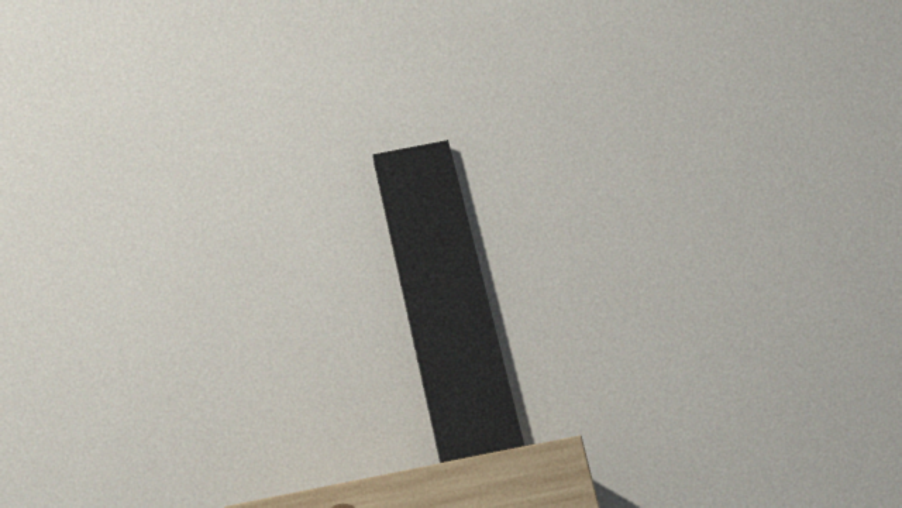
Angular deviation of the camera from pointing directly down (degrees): 23
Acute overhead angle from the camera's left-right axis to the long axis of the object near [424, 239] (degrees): 78
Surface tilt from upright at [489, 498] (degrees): 90
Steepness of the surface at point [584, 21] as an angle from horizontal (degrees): 0
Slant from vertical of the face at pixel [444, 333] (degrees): 90
